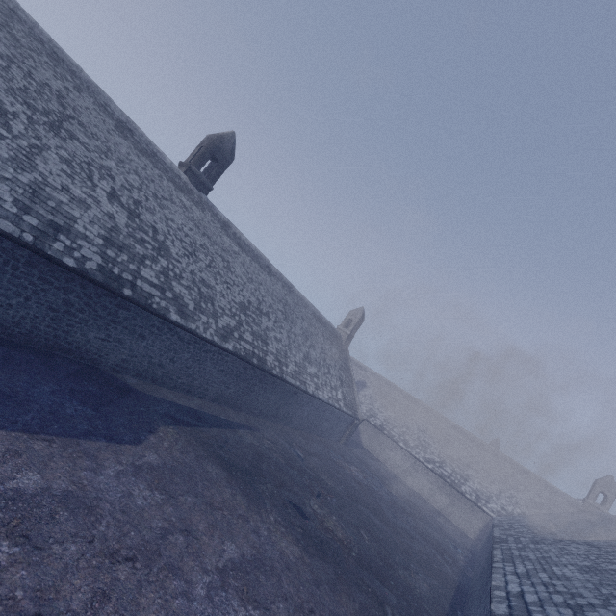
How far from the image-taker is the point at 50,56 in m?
11.9

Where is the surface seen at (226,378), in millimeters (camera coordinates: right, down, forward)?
(-4353, 3786, 16484)

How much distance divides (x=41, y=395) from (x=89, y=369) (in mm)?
3000

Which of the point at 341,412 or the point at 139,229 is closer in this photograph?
the point at 139,229

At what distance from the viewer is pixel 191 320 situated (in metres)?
13.8

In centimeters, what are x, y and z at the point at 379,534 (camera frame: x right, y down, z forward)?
(349, 1104, 1501)

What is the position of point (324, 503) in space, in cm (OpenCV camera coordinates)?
(77, 892, 1403)

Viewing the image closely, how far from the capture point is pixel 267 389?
19172 mm

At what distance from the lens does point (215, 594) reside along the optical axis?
20.4 ft

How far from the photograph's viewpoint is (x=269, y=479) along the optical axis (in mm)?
12531

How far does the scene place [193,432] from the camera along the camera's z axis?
39.3 ft

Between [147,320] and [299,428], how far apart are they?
1565 cm

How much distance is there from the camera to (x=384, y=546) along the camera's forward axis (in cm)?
1411

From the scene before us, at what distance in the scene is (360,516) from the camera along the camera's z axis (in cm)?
1555

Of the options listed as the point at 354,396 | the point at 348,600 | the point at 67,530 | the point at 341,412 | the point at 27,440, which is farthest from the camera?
the point at 354,396

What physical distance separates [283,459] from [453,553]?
1483 cm

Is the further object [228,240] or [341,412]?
[341,412]

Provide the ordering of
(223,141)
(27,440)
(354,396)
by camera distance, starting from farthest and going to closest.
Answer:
(354,396) > (223,141) > (27,440)

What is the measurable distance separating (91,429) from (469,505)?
116 feet

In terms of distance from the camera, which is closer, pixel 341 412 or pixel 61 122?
pixel 61 122

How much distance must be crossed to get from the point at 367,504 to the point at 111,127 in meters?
23.3

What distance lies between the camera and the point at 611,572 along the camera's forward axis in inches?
354

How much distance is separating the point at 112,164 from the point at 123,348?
7680 mm
